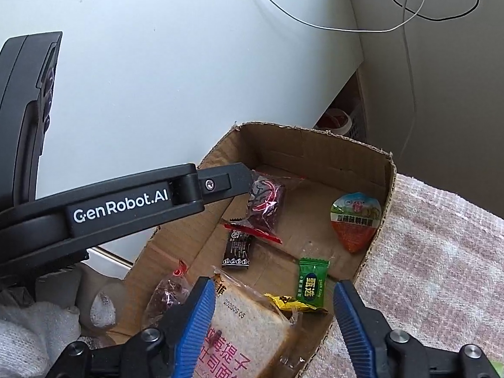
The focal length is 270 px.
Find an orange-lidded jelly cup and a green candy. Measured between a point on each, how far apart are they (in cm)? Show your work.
Orange-lidded jelly cup: at (355, 221), depth ≈ 20.5 cm
Green candy: at (313, 285), depth ≈ 20.9 cm
Difference across the image ≈ 6.2 cm
Depth difference = 20.9 - 20.5 = 0.4 cm
Total distance = √(difference across the image² + depth difference²) = √(6.2² + 0.4²) = 6.2 cm
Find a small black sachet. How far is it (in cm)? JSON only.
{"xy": [239, 249], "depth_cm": 24.9}
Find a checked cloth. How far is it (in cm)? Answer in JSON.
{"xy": [463, 272], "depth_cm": 17.2}
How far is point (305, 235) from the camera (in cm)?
23.7
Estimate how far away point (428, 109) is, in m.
0.495
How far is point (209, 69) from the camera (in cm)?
27.0
